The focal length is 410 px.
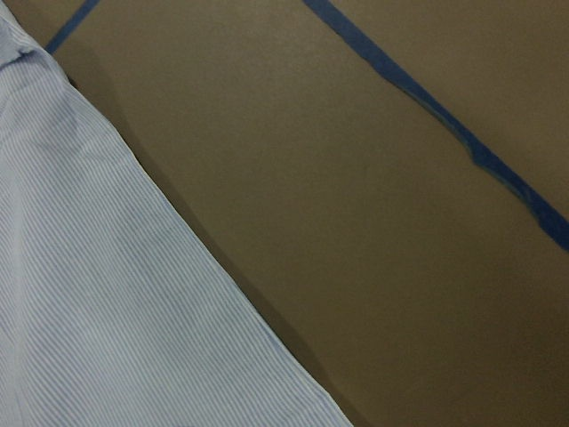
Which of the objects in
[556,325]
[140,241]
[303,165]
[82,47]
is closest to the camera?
[556,325]

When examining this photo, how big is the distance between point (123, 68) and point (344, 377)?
233mm

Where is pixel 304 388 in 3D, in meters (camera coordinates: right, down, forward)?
(0.009, 0.088, 0.206)

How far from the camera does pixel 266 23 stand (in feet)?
0.793

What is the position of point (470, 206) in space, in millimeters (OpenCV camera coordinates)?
(88, -3, 195)

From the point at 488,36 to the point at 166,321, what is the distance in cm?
22.7

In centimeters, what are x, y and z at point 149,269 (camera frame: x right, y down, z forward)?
(-8.1, 3.4, 24.4)

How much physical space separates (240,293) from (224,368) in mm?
42

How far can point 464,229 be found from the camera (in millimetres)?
195

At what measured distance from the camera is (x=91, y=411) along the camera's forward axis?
232 millimetres

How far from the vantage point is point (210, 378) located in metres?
0.224

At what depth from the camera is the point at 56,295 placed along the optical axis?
24.8cm

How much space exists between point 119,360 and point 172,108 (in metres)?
0.155

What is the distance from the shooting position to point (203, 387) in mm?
224

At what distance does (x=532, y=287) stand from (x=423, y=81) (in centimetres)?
11.1

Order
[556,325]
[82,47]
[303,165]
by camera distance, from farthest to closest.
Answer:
[82,47]
[303,165]
[556,325]

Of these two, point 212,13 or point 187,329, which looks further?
point 212,13

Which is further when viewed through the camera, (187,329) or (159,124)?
(159,124)

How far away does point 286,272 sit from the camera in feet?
0.719

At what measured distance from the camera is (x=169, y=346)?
0.766ft

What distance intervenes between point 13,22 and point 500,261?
349mm

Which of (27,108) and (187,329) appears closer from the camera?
(187,329)

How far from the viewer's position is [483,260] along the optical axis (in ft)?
0.626
